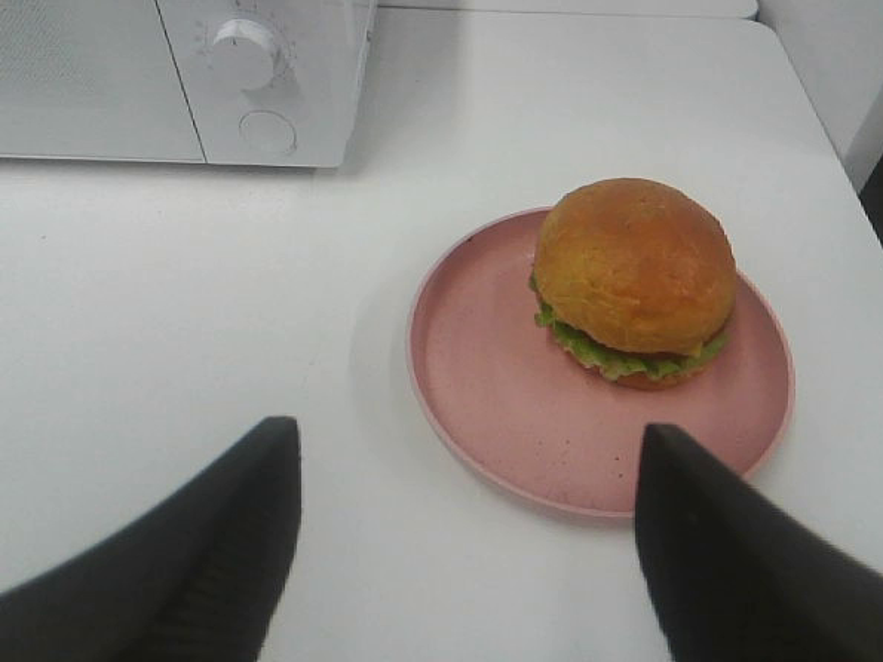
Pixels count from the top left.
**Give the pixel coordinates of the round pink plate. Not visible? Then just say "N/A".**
[490, 373]

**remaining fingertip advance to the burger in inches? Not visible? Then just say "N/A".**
8.9 in

